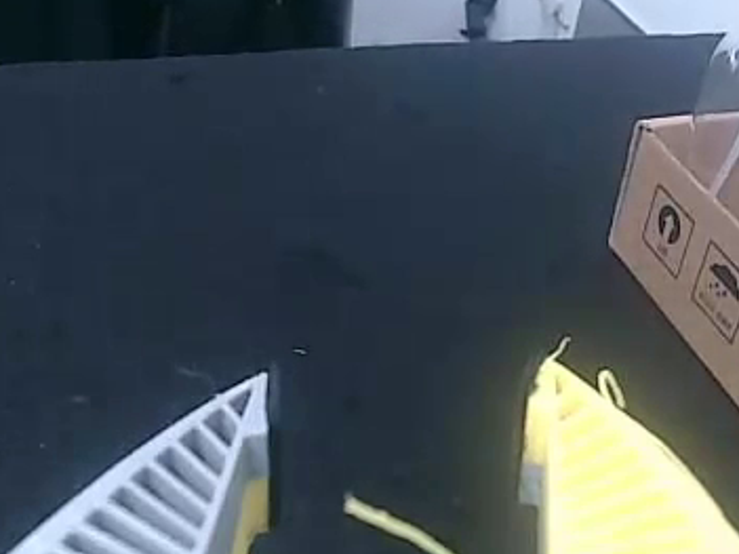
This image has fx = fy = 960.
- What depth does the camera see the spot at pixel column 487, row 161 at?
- About 0.389 m from the camera.
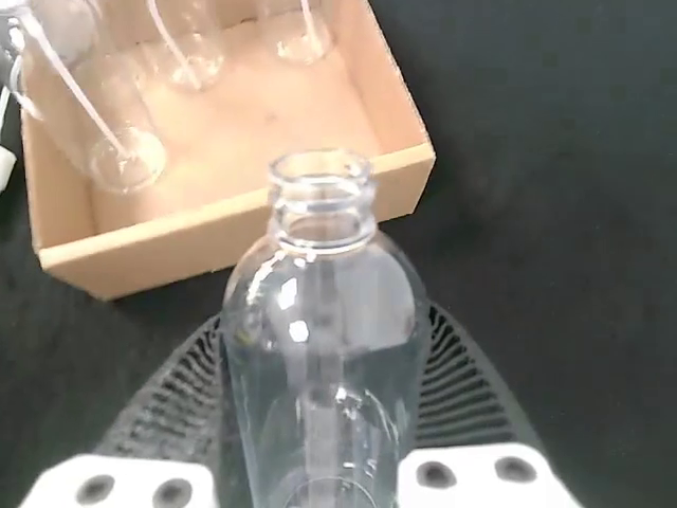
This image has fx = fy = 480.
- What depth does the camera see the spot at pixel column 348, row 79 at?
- About 0.251 m from the camera.
